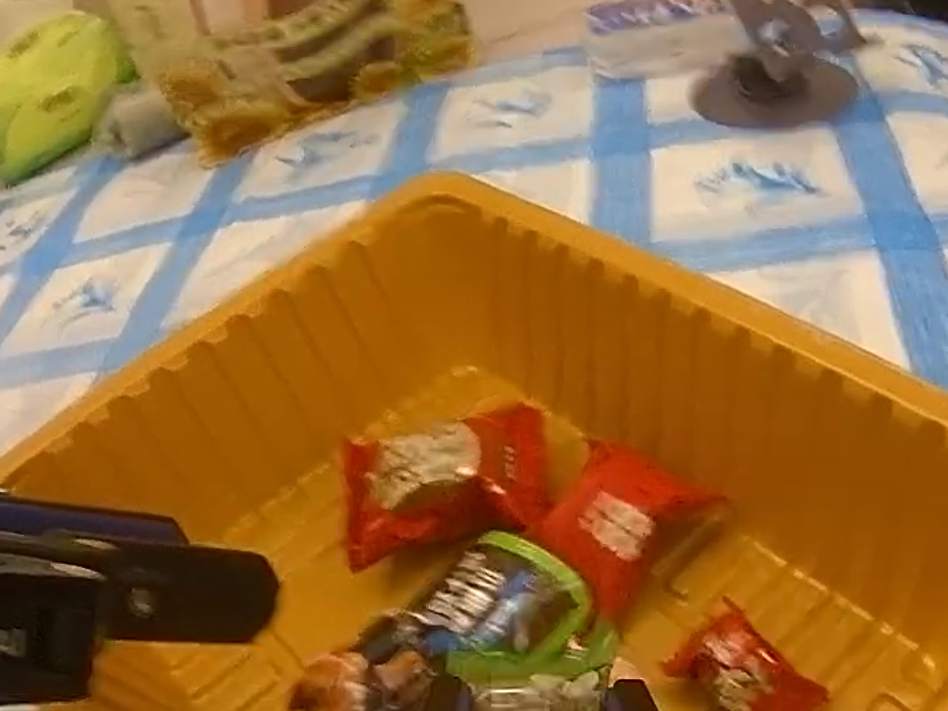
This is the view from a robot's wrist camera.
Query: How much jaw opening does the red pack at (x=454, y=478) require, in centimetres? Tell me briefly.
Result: Width-wise, the red pack at (x=454, y=478) comes in at 3.5 centimetres.
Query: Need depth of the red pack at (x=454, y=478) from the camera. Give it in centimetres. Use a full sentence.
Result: From the viewpoint of this photo, the red pack at (x=454, y=478) is 29.5 centimetres away.
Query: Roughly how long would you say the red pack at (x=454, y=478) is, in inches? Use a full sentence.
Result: In real life, the red pack at (x=454, y=478) is about 2.5 inches long.
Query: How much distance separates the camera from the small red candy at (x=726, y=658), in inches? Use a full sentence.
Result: Relative to the camera, the small red candy at (x=726, y=658) sits at a depth of 9.5 inches.
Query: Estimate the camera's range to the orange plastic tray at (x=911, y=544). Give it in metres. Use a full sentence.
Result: The orange plastic tray at (x=911, y=544) is at a depth of 0.243 metres.
